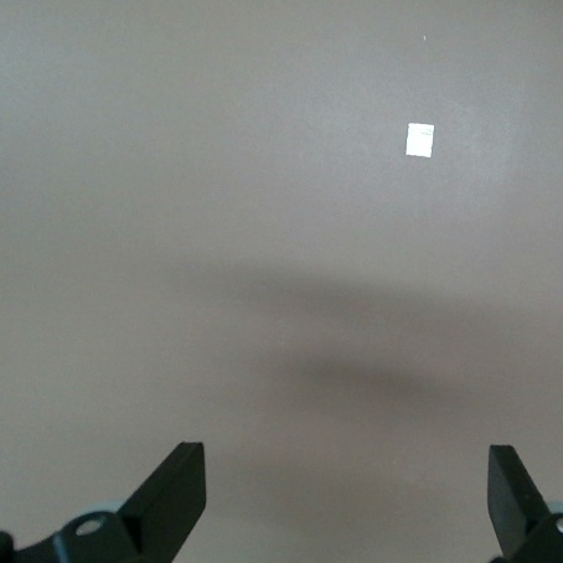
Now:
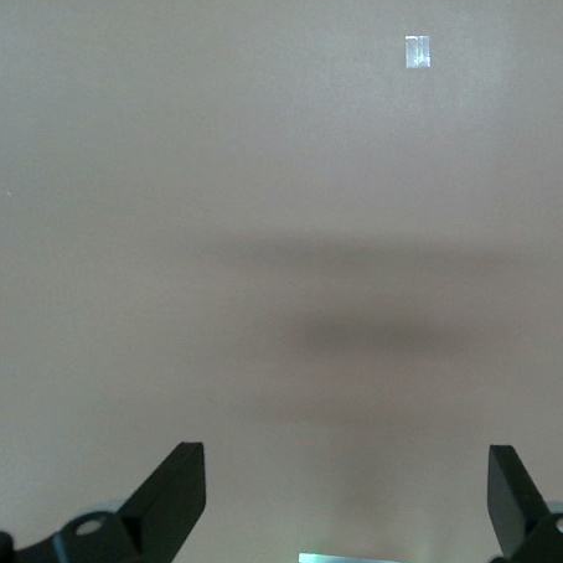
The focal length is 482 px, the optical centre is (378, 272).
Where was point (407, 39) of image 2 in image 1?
[410, 125]
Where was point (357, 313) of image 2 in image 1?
[321, 404]
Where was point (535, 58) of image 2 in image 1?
[541, 163]
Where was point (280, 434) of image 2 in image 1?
[217, 529]
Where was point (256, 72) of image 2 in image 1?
[247, 137]
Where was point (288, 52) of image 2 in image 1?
[284, 122]
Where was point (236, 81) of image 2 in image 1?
[225, 143]
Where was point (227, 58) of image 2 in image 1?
[219, 119]
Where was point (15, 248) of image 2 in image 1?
out of view
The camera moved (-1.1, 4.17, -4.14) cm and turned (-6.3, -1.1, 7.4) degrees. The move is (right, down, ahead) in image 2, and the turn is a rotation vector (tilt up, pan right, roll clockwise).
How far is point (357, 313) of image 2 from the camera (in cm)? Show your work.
In image 1: (321, 404)
Lens distortion: small
Without the rotation = (321, 404) rotated by (6.3, 1.1, -7.4) degrees = (345, 354)
Shift in y = 354 - 313 = 41 px
Pixels from centre = 354 - 272 = 82 px
Depth = (focal length · move down - pixels from centre · move ahead) / shift = (482 · 4.17 - 82 · (-4.14)) / 41 = (2009.94 - (-339.48)) / 41 = 2349.42 / 41 = 57.3 cm
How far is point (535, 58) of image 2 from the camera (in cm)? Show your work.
In image 1: (541, 163)
Lens distortion: small
Without the rotation = (541, 163) rotated by (6.3, 1.1, -7.4) degrees = (538, 83)
Shift in y = 83 - 58 = 25 px
Pixels from centre = 83 - 272 = -189 px
Depth = (focal length · move down - pixels from centre · move ahead) / shift = (482 · 4.17 - (-189) · (-4.14)) / 25 = (2009.94 - 782.46) / 25 = 1227.48 / 25 = 49.1 cm
